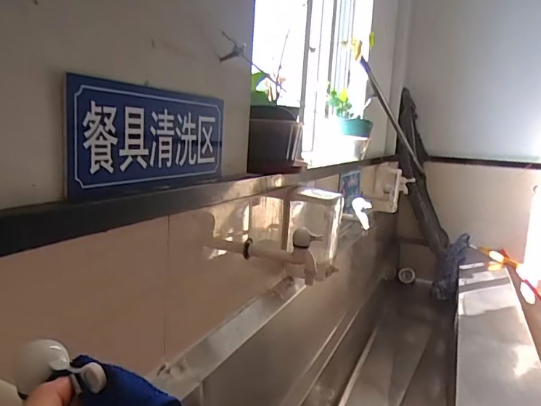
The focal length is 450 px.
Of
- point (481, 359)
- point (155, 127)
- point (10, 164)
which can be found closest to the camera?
point (10, 164)

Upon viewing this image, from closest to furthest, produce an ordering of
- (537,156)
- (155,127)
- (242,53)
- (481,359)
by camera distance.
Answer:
(155,127)
(242,53)
(481,359)
(537,156)

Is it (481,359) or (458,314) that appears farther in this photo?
(458,314)

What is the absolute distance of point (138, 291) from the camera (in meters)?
0.552

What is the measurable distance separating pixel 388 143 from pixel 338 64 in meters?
0.732

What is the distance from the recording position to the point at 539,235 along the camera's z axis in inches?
83.21

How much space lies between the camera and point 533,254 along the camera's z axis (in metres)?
2.119

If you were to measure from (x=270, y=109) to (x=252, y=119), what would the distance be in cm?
4.3

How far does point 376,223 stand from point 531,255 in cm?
86.0

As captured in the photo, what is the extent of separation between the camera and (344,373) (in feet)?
4.536

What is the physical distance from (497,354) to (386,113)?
120.5cm

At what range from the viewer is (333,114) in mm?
1466

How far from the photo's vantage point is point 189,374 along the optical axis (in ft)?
2.008

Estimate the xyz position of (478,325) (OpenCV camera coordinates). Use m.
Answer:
(0.674, 0.398, 1.451)

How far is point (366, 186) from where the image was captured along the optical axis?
1.871m

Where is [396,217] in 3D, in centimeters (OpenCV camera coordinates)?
(56.6, 6.7, 201.9)

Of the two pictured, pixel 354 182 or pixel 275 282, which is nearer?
pixel 275 282

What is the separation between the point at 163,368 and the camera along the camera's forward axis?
589 millimetres

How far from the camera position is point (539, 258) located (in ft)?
6.931

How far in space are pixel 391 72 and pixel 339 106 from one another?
67.0 centimetres

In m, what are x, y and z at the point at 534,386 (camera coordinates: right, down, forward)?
(0.610, 0.424, 1.038)

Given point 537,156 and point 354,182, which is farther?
point 537,156

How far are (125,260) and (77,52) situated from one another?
284 mm
